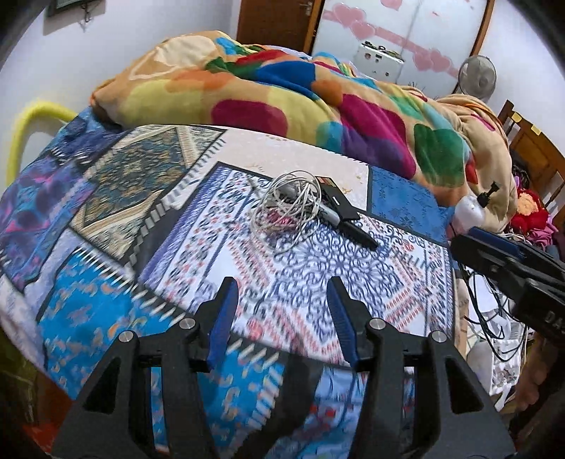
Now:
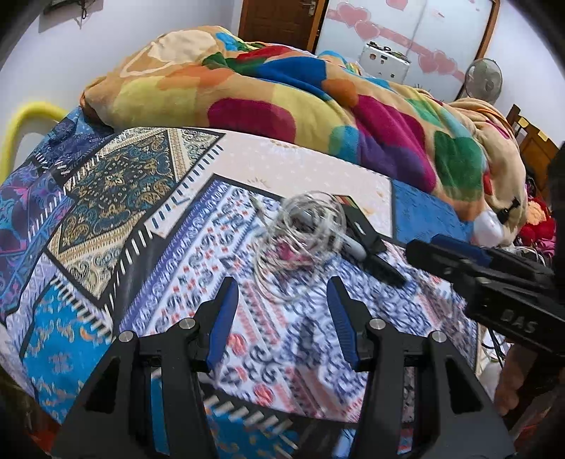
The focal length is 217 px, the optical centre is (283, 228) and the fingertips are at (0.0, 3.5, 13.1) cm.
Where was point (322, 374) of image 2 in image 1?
[304, 314]
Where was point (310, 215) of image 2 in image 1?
[294, 189]
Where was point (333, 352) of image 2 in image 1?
[313, 297]
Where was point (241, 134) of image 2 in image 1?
[240, 130]
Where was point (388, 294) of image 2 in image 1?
[362, 254]
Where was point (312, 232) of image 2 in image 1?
[296, 203]
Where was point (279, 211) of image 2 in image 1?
[270, 187]
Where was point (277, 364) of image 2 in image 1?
[267, 303]
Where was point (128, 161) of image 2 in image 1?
[143, 152]
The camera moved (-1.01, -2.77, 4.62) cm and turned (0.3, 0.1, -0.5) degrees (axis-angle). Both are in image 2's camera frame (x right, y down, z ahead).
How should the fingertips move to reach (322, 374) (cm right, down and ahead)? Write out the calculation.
Same point in image 1: (304, 314)
Lens distortion: too large to triangulate
Depth ≈ 12.1 cm
Right of the camera ≈ 2.6 cm
Down from the camera ≈ 9.9 cm
Offset = (right, down, depth) - fingertips = (2.6, 9.9, 12.1) - (0.0, 3.5, 13.1) = (2.6, 6.4, -1.0) cm
If I closed now, would that point be between the fingertips? no
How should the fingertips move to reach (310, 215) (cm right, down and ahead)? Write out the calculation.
Same point in image 1: (294, 189)
Lens distortion: small
Corrected for the turn = (294, 189) rotated by (-0.3, -0.1, 0.5) degrees = (294, 190)
Parallax in y = 190 - 215 = -25 px
Pixels from centre = 190 - 228 = -38 px
Depth = (focal length * move down - pixels from centre * move ahead) / parallax = (217 * (-2.77) - (-38) * 4.62) / (-25) = (-601.09 - (-175.56)) / (-25) = -425.53 / (-25) = 17.0 cm
Right of the camera = (x - centre x) * depth / focal length = (310 - 283) * 17.0 / 217 = 2.1 cm
Down from the camera = (y - centre y) * depth / focal length = (215 - 228) * 17.0 / 217 = -1.0 cm
Offset = (right, down, depth) - fingertips = (2.1, -1.0, 17.0) - (0.0, 3.5, 13.1) = (2.1, -4.5, 3.9) cm
If I closed now, would that point be between the fingertips? no
